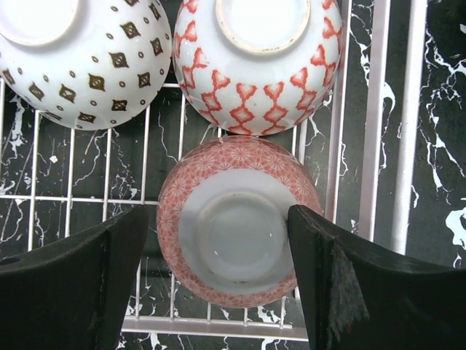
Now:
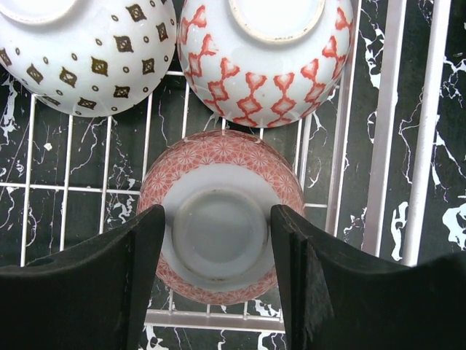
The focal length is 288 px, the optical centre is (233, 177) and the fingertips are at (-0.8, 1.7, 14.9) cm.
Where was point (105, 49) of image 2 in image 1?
[101, 65]
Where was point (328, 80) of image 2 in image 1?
[318, 87]
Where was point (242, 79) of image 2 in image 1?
[233, 90]
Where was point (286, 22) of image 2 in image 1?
[273, 33]
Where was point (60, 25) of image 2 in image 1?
[58, 45]
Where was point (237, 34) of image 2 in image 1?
[226, 47]
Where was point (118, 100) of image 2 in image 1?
[116, 113]
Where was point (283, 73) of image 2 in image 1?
[273, 82]
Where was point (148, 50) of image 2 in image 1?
[143, 65]
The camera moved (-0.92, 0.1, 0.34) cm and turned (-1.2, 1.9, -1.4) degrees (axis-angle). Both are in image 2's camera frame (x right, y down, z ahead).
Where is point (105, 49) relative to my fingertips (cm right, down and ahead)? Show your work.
In image 1: (101, 65)
Lens distortion: small
With the camera's turn undone = (101, 65) rotated by (1.2, -1.9, 1.4) degrees = (91, 53)
Shift in x = 91 − 105 = -14 px
Pixels from centre = 91 − 233 = -142 px
Depth = (focal length × move right − pixels from centre × move ahead) / shift = (288 × (-0.92) − (-142) × 0.34) / (-14) = (-264.96 − (-48.28)) / (-14) = -216.68 / (-14) = 15.5 cm
Right of the camera ≈ -7.0 cm
Down from the camera ≈ -7.0 cm
From the fingertips = (right, down, depth) − fingertips = (-7.0, -7.0, 15.5) − (-0.8, 1.7, 14.9) = (-6.2, -8.7, 0.6) cm
Between the fingers? no
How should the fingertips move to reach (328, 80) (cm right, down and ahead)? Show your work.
In image 1: (318, 87)
Lens distortion: small
With the camera's turn undone = (318, 87) rotated by (1.2, -1.9, 1.4) degrees = (310, 83)
Shift in x = 310 − 328 = -18 px
Pixels from centre = 310 − 233 = 77 px
Depth = (focal length × move right − pixels from centre × move ahead) / shift = (288 × (-0.92) − 77 × 0.34) / (-18) = (-264.96 − 26.18) / (-18) = -291.14 / (-18) = 16.2 cm
Right of the camera = (x − centre x) × depth / focal length = (328 − 233) × 16.2 / 288 = 5.3 cm
Down from the camera = (y − centre y) × depth / focal length = (80 − 177) × 16.2 / 288 = -5.5 cm
From the fingertips = (right, down, depth) − fingertips = (5.3, -5.5, 16.2) − (-0.8, 1.7, 14.9) = (6.1, -7.2, 1.3) cm
Between the fingers? no
